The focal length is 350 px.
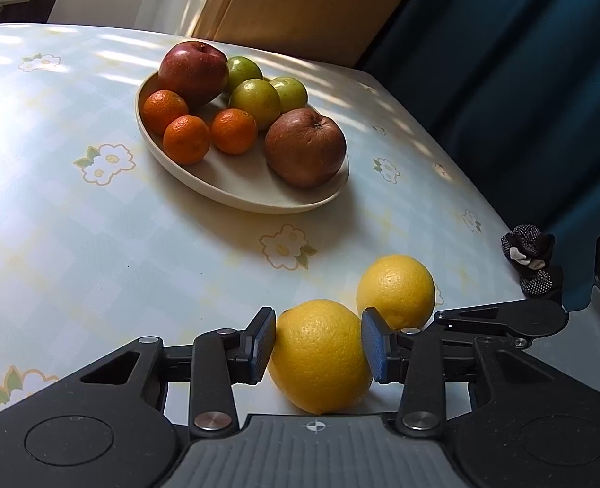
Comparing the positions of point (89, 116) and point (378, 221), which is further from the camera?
point (378, 221)

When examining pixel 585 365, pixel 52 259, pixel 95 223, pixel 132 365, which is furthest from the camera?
pixel 95 223

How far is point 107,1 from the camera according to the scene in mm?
723

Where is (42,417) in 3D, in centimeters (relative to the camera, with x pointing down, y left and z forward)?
(3.6, 5.4, 5.2)

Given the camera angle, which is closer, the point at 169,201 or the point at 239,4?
the point at 169,201

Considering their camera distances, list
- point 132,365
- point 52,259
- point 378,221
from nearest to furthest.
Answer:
point 132,365 → point 52,259 → point 378,221

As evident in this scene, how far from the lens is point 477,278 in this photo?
36.4cm

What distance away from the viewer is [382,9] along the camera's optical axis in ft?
1.749

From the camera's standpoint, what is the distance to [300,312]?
160 mm

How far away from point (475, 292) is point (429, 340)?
290 mm

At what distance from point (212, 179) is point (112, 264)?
0.339 feet

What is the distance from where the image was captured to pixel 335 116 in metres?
0.435

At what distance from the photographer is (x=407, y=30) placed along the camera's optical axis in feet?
1.892

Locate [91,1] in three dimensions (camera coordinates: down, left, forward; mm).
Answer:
(-679, 608, 695)

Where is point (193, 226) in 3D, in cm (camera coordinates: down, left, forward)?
(-1.2, 7.1, 22.9)

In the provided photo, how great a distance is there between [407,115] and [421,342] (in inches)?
23.03

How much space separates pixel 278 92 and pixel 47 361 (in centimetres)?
29.1

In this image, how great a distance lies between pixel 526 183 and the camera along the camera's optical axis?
21.34 inches

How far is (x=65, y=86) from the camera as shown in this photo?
0.239 meters

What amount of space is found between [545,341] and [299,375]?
139 mm

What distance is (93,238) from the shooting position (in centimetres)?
18.5

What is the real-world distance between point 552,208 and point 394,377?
0.595 meters

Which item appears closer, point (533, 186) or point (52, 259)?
point (52, 259)
